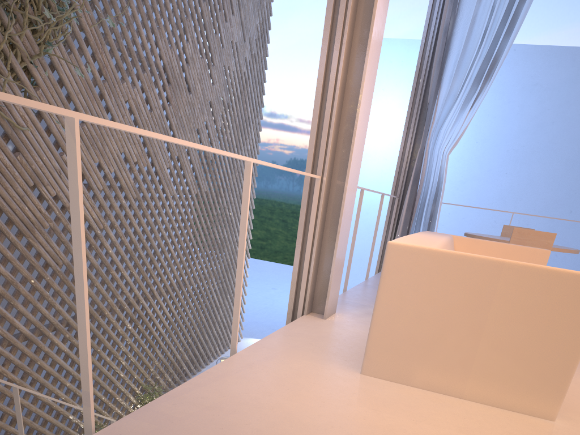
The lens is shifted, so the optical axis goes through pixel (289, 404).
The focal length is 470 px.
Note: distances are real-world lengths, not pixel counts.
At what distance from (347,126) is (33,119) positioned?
1.56m

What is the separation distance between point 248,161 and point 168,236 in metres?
2.90

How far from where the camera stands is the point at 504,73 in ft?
25.2

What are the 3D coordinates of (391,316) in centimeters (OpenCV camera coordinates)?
(26, -23, 119)

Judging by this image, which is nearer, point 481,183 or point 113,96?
point 113,96

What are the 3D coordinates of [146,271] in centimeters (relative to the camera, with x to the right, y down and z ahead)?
(-110, -102, 356)

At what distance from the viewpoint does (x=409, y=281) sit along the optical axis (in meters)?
1.15

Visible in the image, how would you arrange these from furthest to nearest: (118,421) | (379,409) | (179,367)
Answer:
1. (179,367)
2. (379,409)
3. (118,421)

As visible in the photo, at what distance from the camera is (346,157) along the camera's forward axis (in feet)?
5.33

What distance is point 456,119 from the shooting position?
9.74 ft

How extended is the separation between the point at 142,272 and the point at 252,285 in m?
6.30

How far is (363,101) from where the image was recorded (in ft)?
4.95

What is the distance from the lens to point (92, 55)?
2.54m

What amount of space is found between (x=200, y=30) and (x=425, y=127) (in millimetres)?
1924

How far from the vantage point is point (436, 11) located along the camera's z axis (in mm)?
2799

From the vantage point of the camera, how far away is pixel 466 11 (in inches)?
110

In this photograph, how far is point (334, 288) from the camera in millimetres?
1788

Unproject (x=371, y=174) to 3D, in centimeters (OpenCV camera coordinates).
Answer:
(155, -440, 889)

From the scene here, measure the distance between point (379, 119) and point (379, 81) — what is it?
1.94 ft

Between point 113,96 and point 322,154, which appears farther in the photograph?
point 113,96

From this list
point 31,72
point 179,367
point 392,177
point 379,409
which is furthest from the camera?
point 392,177

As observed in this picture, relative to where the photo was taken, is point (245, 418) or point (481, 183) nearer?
point (245, 418)

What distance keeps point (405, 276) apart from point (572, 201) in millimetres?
8771
